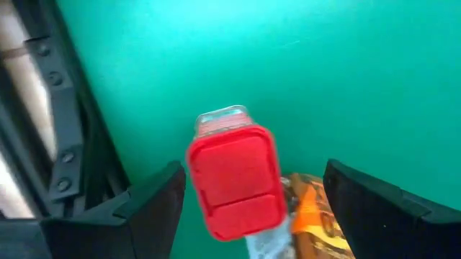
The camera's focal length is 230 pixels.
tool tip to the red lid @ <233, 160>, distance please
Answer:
About 0.020 m from the red lid @ <233, 160>.
